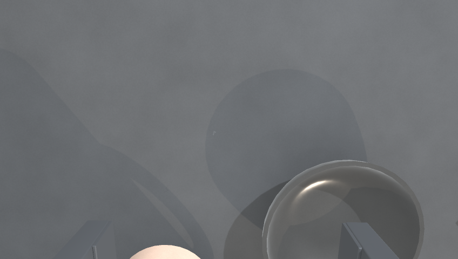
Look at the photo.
Q: Measured only along the gripper's pointing direction, how far away from the fingertips is the bowl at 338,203? Tell me briefly.
A: 3.7 in from the fingertips.
Q: How much should the hand move in the plane normal to the approach direction to point right at the spot at 430,95? Tell me briefly.
A: Just 5.6 in right and 1.7 in up.
Q: Please say whether the bowl lies to the right of the robot's hand. Yes or no?
A: yes
Q: Sideways, where's the spot at 195,225 compared to the fingertips? Tell me briefly.
A: Approximately 0.9 in left.
Q: With 3.4 in more along my pointing direction, would I still be short of the spot at 430,95? Yes or no?
A: yes
Q: sideways move needed to align with the spot at 422,208? Tell me briefly.
A: Maybe 5.8 in right.
